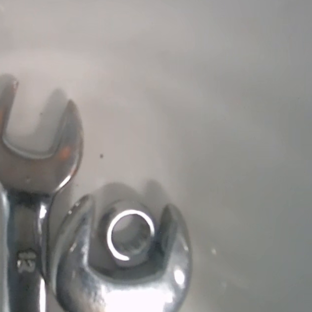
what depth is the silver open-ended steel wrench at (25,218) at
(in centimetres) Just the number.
8
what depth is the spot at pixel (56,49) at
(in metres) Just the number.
0.08
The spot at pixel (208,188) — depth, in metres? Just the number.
0.10
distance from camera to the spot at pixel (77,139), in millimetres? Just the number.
80
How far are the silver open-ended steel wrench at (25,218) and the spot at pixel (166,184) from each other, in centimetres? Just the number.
4
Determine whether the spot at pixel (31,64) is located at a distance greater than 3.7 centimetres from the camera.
Yes.
